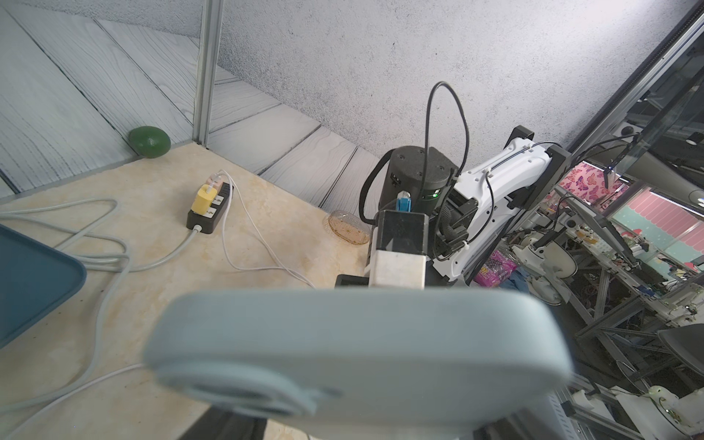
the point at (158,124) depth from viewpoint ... 601 mm.
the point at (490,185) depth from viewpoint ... 354 mm.
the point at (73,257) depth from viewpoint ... 326 mm.
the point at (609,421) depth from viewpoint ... 639 mm.
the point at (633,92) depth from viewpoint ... 607 mm.
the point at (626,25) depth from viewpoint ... 559 mm.
